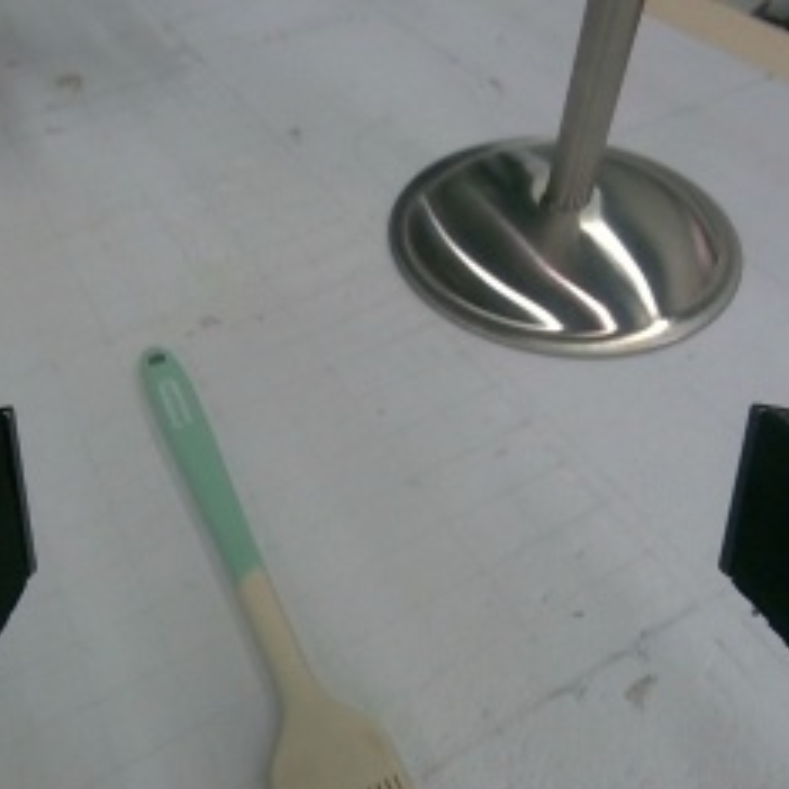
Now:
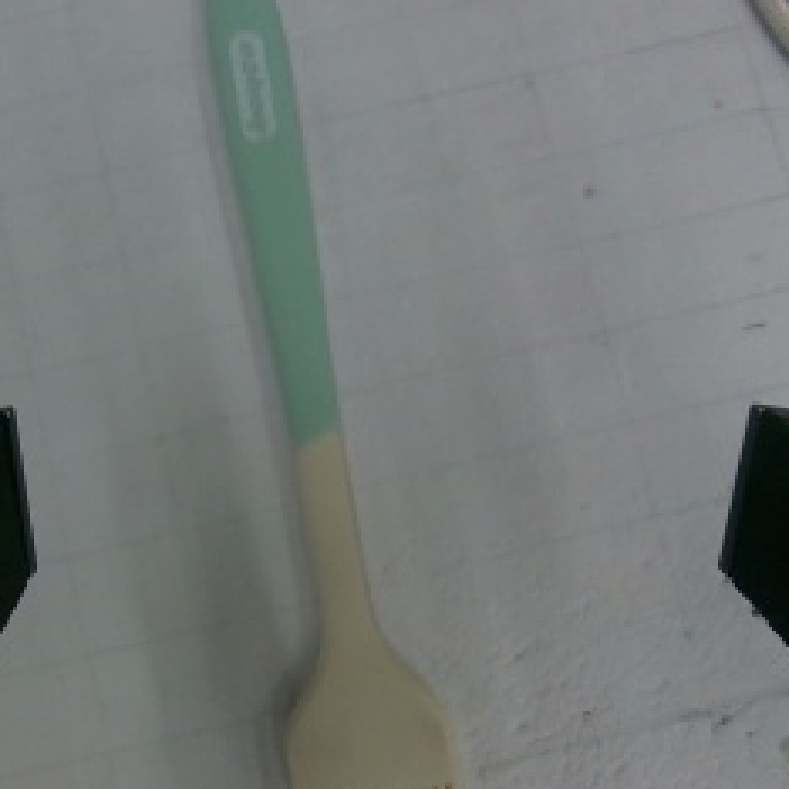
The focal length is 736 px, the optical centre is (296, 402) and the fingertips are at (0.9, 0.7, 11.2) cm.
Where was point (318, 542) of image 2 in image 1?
[266, 643]
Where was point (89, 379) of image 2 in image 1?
[97, 583]
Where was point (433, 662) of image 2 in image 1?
[366, 704]
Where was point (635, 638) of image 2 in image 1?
[499, 651]
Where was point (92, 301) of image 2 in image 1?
[95, 538]
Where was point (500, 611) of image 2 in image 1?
[402, 658]
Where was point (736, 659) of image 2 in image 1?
[571, 645]
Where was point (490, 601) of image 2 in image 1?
[393, 653]
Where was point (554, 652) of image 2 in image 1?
[448, 675]
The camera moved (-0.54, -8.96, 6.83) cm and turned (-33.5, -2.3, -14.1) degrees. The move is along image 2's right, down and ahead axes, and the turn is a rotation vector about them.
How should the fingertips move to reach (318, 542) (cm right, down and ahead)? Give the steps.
In image 1: (266, 643)
Lens distortion: small
With the camera's turn undone = (266, 643) rotated by (33.5, 2.3, 14.1) degrees = (293, 193)
Parallax in y = 193 - 542 = -349 px
Pixels from centre = 193 - 402 = -209 px
Depth = (focal length * move down - pixels from centre * move ahead) / parallax = (736 * (-8.96) - (-209) * 6.83) / (-349) = (-6594.56 - (-1427.47)) / (-349) = -5167.09 / (-349) = 14.8 cm
Right of the camera = (x - centre x) * depth / focal length = (318 - 296) * 14.8 / 736 = 0.4 cm
Down from the camera = (y - centre y) * depth / focal length = (542 - 402) * 14.8 / 736 = 2.8 cm
From the fingertips = (right, down, depth) - fingertips = (0.4, 2.8, 14.8) - (0.9, 0.7, 11.2) = (-0.5, 2.1, 3.6) cm
Is that point where the fingertips would close? no
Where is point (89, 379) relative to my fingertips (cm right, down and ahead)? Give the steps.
In image 1: (97, 583)
Lens distortion: small
With the camera's turn undone = (97, 583) rotated by (33.5, 2.3, 14.1) degrees = (136, 89)
Parallax in y = 89 - 379 = -290 px
Pixels from centre = 89 - 402 = -313 px
Depth = (focal length * move down - pixels from centre * move ahead) / parallax = (736 * (-8.96) - (-313) * 6.83) / (-290) = (-6594.56 - (-2137.79)) / (-290) = -4456.77 / (-290) = 15.4 cm
Right of the camera = (x - centre x) * depth / focal length = (89 - 296) * 15.4 / 736 = -4.3 cm
Down from the camera = (y - centre y) * depth / focal length = (379 - 402) * 15.4 / 736 = -0.5 cm
From the fingertips = (right, down, depth) - fingertips = (-4.3, -0.5, 15.4) - (0.9, 0.7, 11.2) = (-5.2, -1.2, 4.2) cm
Is that point where the fingertips would close? no
